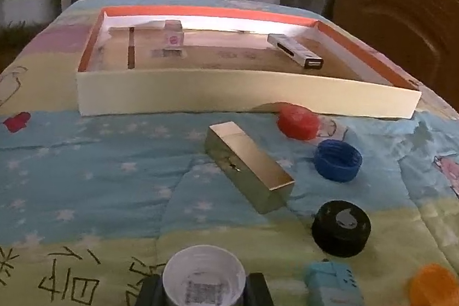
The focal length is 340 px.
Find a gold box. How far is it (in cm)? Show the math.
Position in the image: (247, 166)
Edge pixels: (232, 181), (262, 150)
Span in pixels = √((262 − 232)² + (181 − 150)²) = 43 px
Actual span ≈ 2.4 cm
Depth = focal length × actual span / span in pixels = 340 × 2.4 / 43 = 19.0 cm
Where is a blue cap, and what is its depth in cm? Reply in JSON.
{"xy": [338, 161], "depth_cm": 20.3}
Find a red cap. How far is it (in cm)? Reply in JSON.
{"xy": [296, 121], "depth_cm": 22.6}
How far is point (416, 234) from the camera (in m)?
0.169
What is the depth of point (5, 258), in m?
0.131
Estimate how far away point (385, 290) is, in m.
0.141
